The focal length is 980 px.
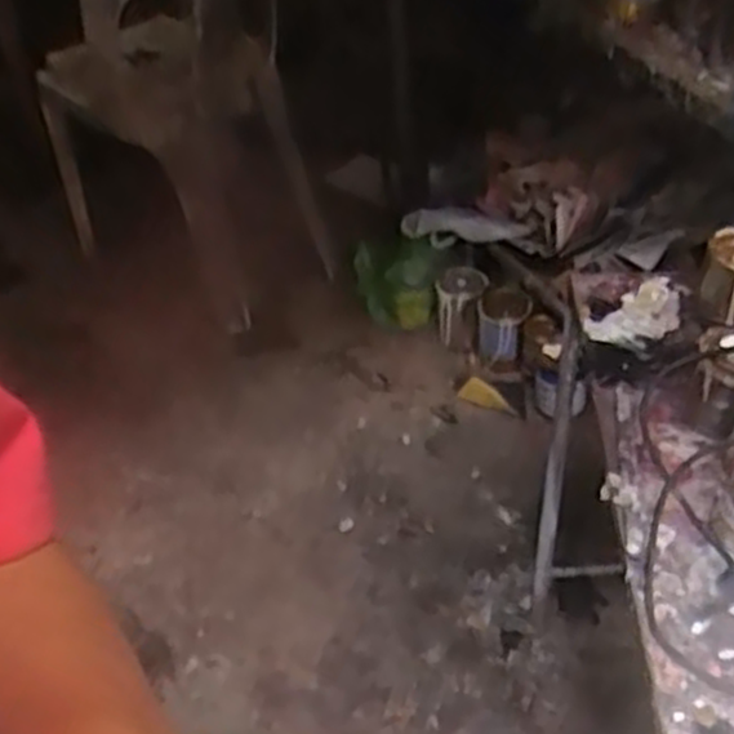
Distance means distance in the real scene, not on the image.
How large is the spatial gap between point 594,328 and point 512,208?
3.829ft

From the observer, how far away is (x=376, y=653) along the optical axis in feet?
5.264

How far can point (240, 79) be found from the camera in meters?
2.285

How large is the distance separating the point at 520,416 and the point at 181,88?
91.2 centimetres

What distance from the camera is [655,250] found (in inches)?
74.81

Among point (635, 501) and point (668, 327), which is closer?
point (635, 501)

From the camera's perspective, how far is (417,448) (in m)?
1.967

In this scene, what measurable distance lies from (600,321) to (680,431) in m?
0.178

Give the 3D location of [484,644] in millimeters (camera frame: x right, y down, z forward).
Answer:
(190, 454, 1550)

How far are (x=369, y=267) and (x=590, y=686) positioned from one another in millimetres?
1187

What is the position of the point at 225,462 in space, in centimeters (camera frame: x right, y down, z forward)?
(-27.9, 20.0, 202.4)

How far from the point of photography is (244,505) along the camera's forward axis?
190.5 centimetres

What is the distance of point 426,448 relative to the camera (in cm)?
197.7

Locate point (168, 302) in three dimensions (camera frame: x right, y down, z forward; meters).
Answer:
(-0.458, -0.134, 2.497)

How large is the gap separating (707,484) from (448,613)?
2.716ft

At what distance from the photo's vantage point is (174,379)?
2.380 m

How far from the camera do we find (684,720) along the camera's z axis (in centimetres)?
70.2

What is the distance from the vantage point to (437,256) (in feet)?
7.240

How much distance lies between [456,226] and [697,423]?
4.198ft
